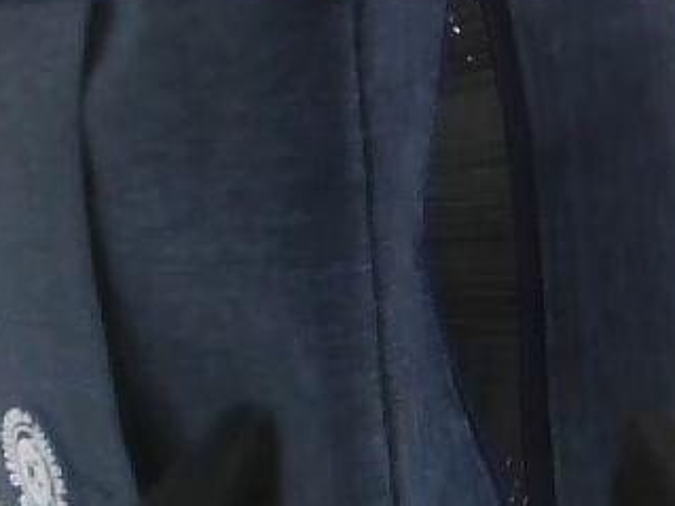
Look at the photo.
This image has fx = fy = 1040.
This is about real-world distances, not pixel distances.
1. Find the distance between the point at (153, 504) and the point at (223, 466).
Approximately 0.8 cm.
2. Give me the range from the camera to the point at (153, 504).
Approximately 9.6 cm.
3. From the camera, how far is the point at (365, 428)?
Approximately 12.6 cm.
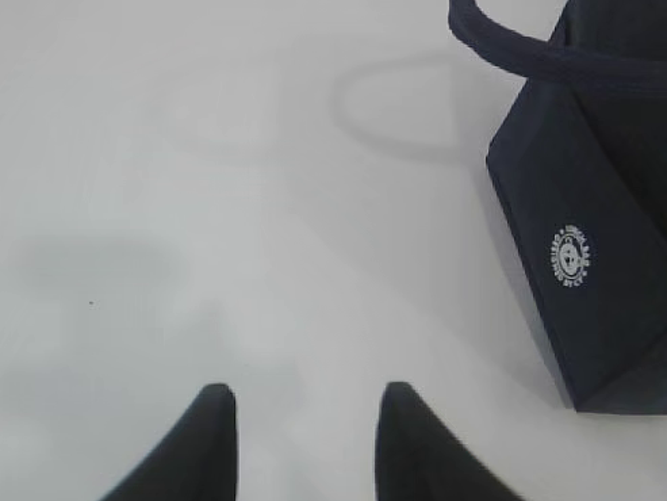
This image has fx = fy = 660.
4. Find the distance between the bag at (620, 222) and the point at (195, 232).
Approximately 20.0 cm.
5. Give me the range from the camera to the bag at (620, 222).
Approximately 25.1 cm.
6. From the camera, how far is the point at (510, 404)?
Approximately 29.5 cm.
